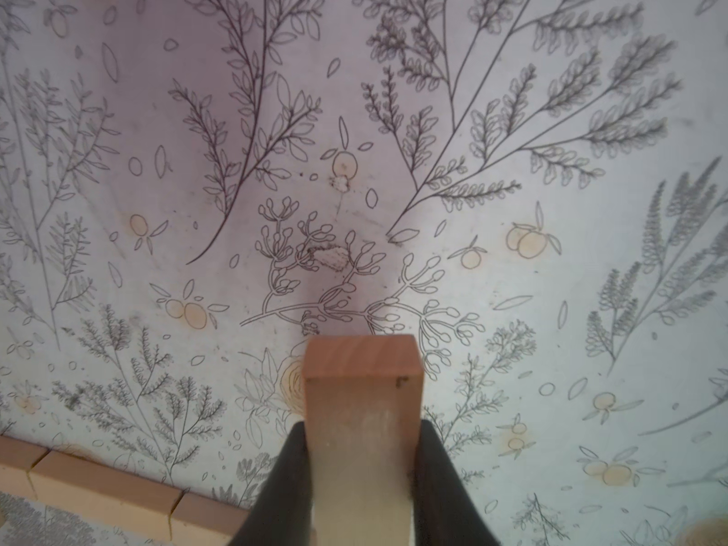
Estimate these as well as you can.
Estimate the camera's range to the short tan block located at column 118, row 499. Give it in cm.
around 18.3 cm
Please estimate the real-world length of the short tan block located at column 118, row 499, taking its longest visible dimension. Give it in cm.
around 9.0 cm
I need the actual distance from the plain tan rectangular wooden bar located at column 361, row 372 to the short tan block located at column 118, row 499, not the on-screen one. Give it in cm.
around 20.8 cm
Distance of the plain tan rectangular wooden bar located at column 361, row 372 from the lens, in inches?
around 3.0 in
